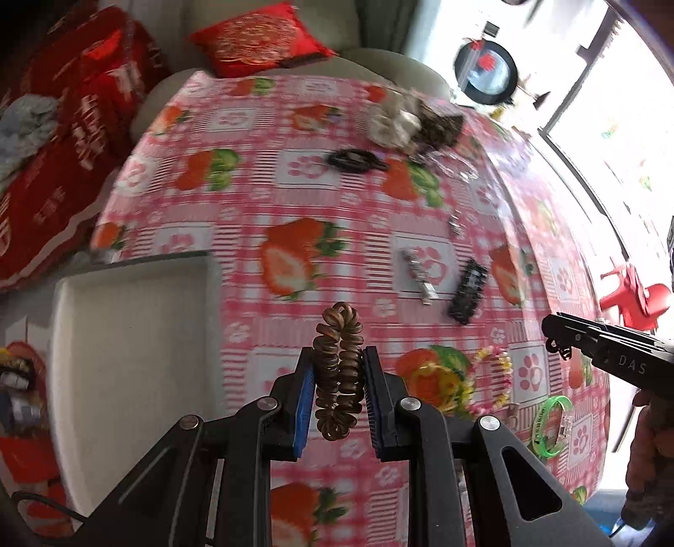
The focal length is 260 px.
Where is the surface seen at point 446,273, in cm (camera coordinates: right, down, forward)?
(11.1, -1.5, 25.5)

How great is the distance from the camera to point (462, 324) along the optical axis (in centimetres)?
23.6

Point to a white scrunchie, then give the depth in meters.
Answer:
(392, 122), 0.299 meters

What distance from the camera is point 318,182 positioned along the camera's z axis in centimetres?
27.7

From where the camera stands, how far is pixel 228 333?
20.4 cm

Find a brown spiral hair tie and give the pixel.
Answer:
(338,370)

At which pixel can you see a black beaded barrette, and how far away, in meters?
(469, 290), 0.243 meters

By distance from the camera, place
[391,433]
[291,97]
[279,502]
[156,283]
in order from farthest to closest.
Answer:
[291,97] > [156,283] > [279,502] > [391,433]

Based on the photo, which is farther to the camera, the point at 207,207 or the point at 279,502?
the point at 207,207

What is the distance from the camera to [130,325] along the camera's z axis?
0.186 meters

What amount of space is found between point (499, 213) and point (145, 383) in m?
0.458

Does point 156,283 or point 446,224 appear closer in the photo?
point 156,283

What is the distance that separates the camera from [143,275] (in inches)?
7.68

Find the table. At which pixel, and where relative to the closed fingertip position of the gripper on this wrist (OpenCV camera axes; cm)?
[253,198], offset (-9.3, -13.2, 12.8)

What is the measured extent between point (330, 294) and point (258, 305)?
2.53 inches

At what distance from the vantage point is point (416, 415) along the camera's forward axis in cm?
6.8

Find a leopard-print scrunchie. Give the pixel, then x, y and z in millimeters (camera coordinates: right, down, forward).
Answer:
(438,124), at (150, -248, 317)

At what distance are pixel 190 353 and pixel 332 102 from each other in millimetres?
420

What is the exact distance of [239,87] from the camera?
357 millimetres

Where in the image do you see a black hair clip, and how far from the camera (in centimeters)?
(354,161), 28.7 centimeters

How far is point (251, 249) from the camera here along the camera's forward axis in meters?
0.236

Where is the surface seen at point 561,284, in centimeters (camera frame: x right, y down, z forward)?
(32.7, -0.5, 28.1)

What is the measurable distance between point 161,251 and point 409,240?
0.861ft
